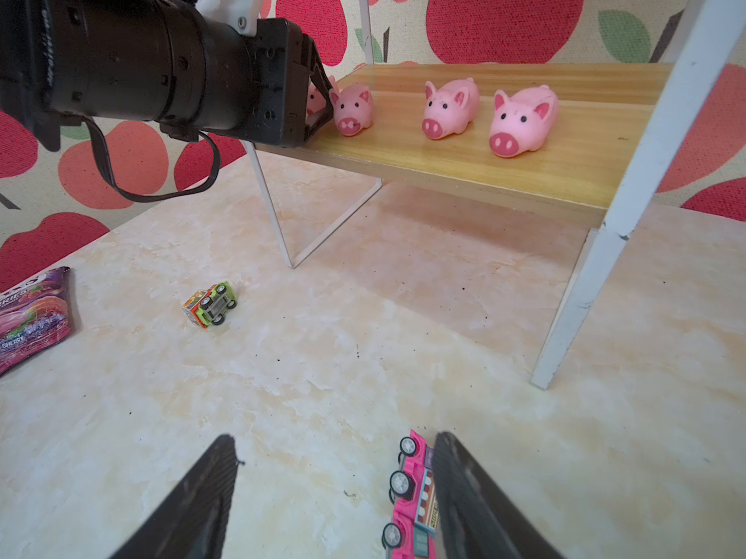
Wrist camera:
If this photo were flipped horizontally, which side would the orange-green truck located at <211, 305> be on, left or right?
right

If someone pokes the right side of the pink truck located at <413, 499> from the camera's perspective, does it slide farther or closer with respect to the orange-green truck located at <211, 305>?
closer

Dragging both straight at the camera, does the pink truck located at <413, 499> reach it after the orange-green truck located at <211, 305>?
no

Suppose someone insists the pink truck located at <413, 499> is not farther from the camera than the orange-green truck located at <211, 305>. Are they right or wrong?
right

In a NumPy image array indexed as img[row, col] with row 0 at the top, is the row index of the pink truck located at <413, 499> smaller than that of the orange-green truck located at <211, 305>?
no

